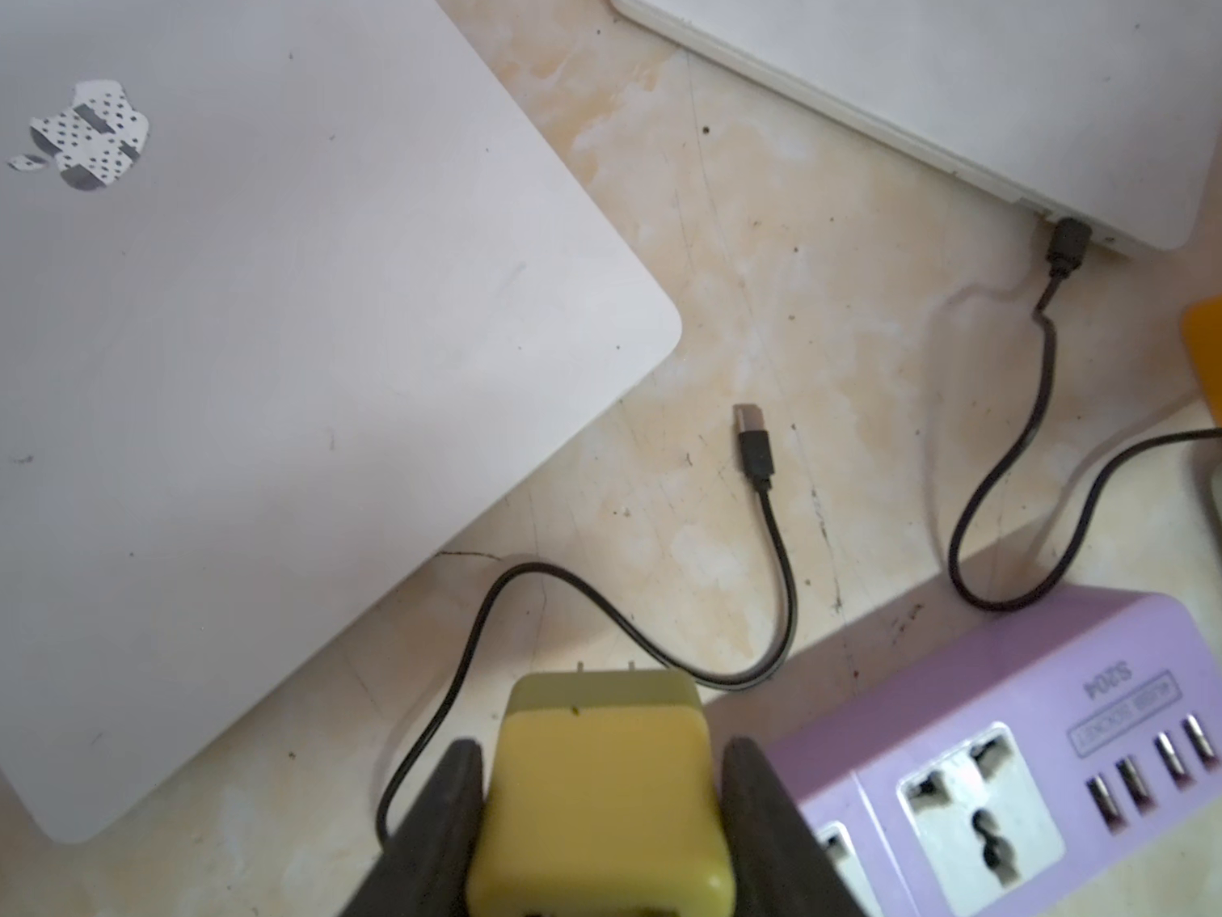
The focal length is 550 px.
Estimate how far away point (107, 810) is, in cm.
13.8
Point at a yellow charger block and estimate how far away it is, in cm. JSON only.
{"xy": [599, 855], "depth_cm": 8.1}
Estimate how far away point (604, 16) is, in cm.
19.1
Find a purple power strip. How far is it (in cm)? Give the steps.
Location: (1094, 674)
Opposite edges: (855, 860), (1211, 655)
Size in pixels = sqrt((1211 - 855)**2 + (860 - 655)**2) = 411 px
Real size ~ 11.1 cm
Depth = focal length * real size / size in pixels = 550 * 11.1 / 411 = 14.9 cm
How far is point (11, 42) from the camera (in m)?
0.16
